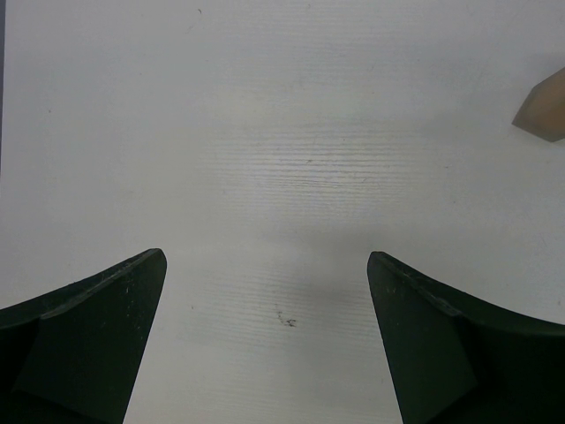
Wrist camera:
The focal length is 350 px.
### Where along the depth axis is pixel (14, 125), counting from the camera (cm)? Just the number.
32.1

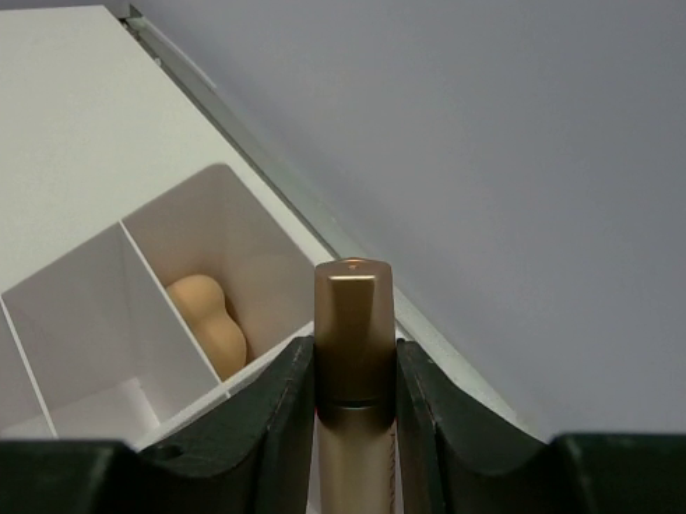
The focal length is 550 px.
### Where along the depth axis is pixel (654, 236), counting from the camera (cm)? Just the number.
24.8

